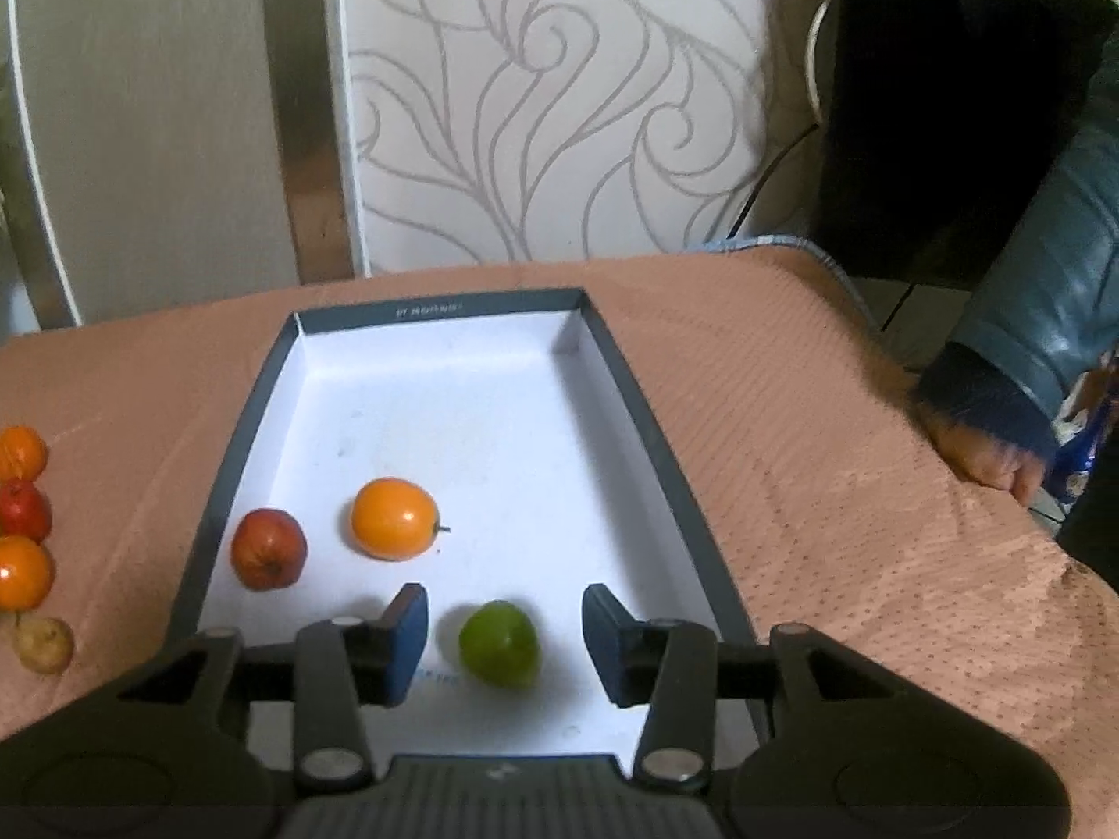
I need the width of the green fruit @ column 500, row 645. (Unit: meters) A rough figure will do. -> About 0.03 m.
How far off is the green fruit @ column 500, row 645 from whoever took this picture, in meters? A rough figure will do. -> Somewhere near 0.17 m.
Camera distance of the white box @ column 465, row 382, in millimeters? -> It's roughly 324 mm from the lens.
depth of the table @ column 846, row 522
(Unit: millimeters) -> The depth is 237 mm.
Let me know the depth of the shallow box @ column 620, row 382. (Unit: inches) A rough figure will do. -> Its depth is about 10 in.
